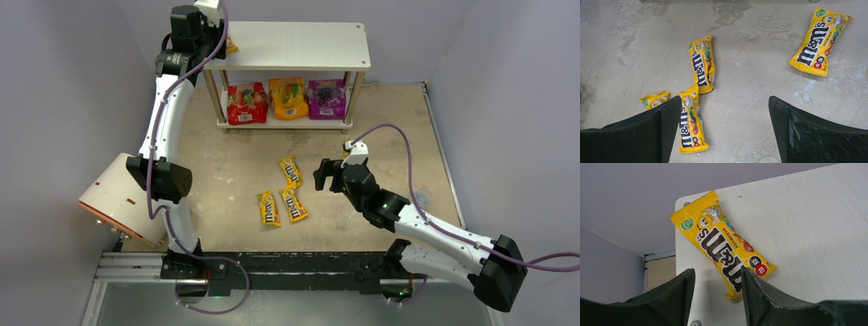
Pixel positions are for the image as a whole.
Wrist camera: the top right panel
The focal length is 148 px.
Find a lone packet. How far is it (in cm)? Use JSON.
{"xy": [817, 43], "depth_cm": 25.2}
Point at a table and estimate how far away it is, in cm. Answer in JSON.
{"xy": [750, 67], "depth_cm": 30.3}
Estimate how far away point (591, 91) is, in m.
0.41
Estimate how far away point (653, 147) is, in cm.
9.2
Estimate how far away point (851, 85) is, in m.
0.25
